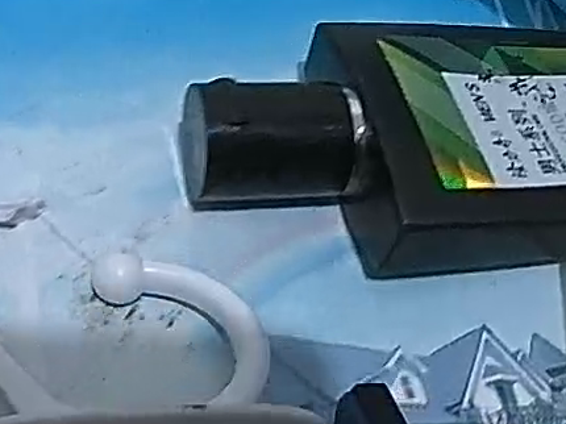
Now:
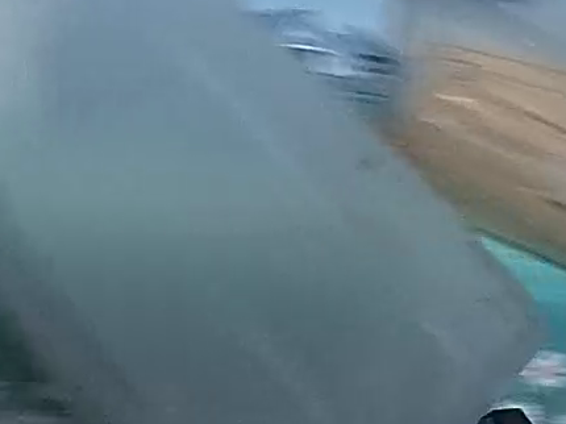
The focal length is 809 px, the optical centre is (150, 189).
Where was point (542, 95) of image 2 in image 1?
out of view
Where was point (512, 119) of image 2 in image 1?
out of view
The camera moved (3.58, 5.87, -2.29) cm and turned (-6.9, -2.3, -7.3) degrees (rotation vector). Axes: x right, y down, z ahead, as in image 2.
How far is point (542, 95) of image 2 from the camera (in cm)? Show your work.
Same point in image 1: out of view, so can't triangulate
Depth by eye: about 14.1 cm
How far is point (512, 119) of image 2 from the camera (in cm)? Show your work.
Same point in image 1: out of view, so can't triangulate
Depth by eye: about 13.9 cm
